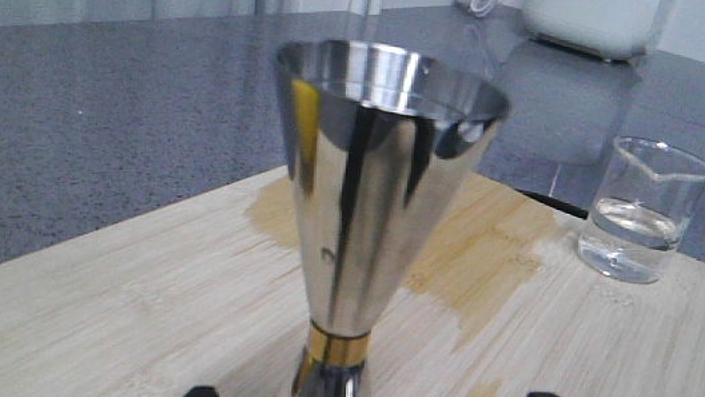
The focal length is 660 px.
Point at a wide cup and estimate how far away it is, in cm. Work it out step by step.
Location: (656, 181)
Edge pixels: (606, 275), (671, 146)
Size in pixels = √((671 - 606)² + (275 - 146)²) = 144 px
Actual size ≈ 7.1 cm
Distance = focal length · actual size / size in pixels = 660 · 7.1 / 144 = 32.5 cm
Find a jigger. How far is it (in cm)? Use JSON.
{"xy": [389, 127], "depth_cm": 11.2}
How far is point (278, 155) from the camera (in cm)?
43.5
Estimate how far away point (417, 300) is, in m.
0.28
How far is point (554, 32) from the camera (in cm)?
100.5
